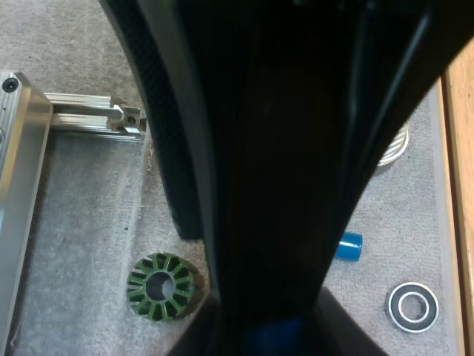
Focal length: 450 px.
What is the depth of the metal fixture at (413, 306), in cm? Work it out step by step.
Real size ≈ 3.0 cm
Opposite edges: (396, 324), (430, 290)
Size in pixels = √((430 - 396)² + (324 - 290)²) = 48 px
Distance = focal length · real size / size in pixels = 450 · 3.0 / 48 = 28.1 cm
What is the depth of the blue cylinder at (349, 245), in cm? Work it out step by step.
Real size ≈ 1.7 cm
Opposite edges: (346, 259), (352, 233)
Size in pixels = √((352 - 346)² + (259 - 233)²) = 27 px
Distance = focal length · real size / size in pixels = 450 · 1.7 / 27 = 28.3 cm
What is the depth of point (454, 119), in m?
0.31
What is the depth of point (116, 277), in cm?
29.4
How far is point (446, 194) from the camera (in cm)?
29.9
